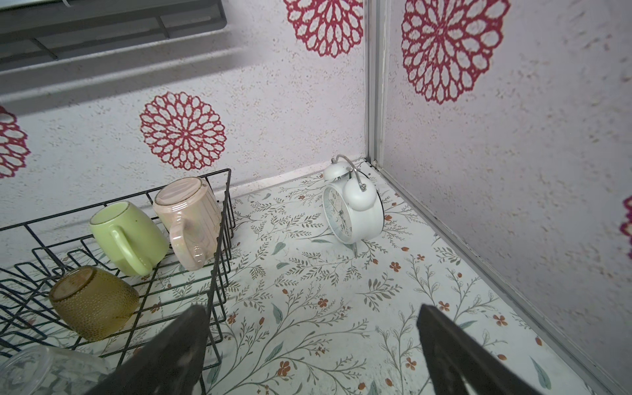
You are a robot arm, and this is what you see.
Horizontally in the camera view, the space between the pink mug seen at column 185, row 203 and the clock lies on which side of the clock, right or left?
Left
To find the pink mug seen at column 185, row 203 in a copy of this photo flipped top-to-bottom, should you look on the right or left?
Left
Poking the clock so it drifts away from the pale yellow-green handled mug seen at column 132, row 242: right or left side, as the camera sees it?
Left
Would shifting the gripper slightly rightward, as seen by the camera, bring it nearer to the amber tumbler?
No
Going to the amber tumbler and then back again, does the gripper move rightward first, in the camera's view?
No
